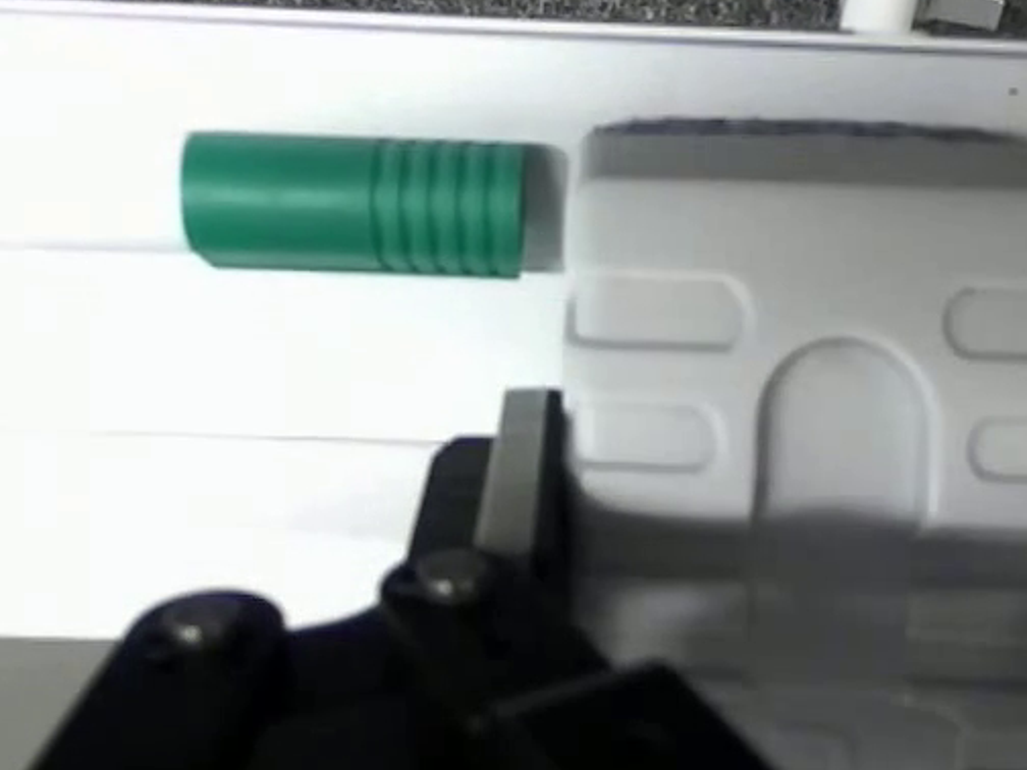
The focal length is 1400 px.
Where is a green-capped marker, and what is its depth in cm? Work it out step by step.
Position in the image: (351, 204)
Opposite edges: (181, 198), (525, 212)
Span in the image = √((525 − 181)² + (212 − 198)²) = 344 px
True span ≈ 4.2 cm
Depth = focal length × true span / span in the image = 1400 × 4.2 / 344 = 17.1 cm
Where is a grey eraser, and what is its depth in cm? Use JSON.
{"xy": [844, 357], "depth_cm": 15.6}
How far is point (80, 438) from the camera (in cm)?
20.5
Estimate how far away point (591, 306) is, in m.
0.15
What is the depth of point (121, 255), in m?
0.18
